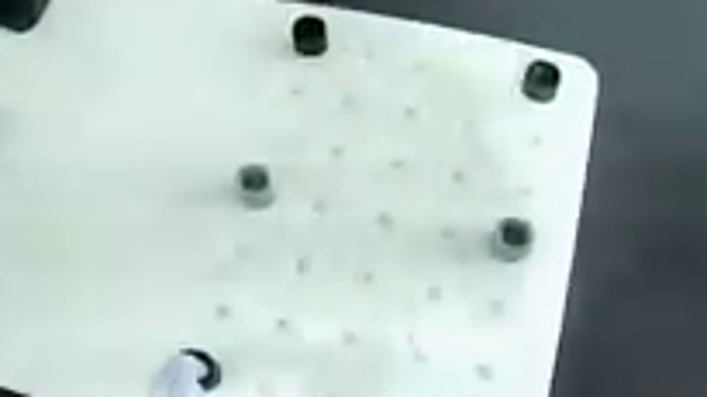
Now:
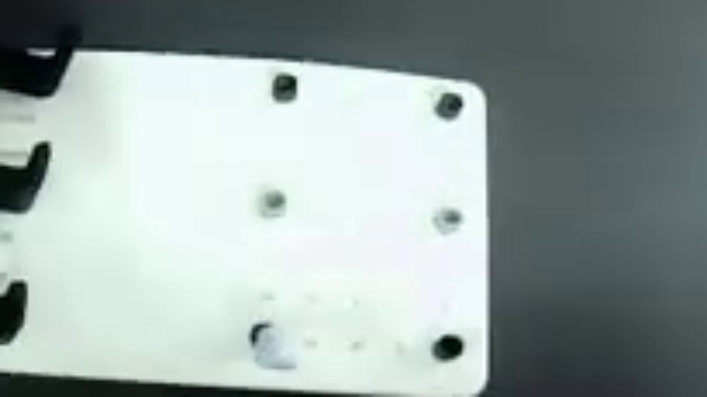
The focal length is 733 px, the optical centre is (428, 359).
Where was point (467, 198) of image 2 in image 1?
[547, 212]
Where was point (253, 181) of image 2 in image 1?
[237, 153]
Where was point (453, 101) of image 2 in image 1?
[547, 74]
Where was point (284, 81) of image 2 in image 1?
[308, 26]
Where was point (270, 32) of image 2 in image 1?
out of view
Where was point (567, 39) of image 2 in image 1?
out of view
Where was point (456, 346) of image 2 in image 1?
out of view
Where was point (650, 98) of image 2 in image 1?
out of view
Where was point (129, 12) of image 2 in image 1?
out of view
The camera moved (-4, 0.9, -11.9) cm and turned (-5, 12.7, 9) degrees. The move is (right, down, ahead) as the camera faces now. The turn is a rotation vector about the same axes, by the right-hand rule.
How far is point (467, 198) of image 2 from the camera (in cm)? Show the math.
In image 1: (547, 212)
Lens distortion: small
Corrected for the turn = (547, 212) rotated by (5, -12.7, -9) degrees = (355, 141)
Parallax in x = 355 - 467 = -112 px
Pixels from centre = 355 - 428 = -73 px
Depth = (focal length · move right - pixels from centre · move ahead) / parallax = (733 · (-4) - (-73) · (-11.9)) / (-112) = (-2932 - 868.7) / (-112) = -3800.7 / (-112) = 33.9 cm
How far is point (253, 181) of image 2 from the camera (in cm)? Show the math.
In image 1: (237, 153)
Lens distortion: too large to triangulate
Depth by eye ≈ 31.9 cm
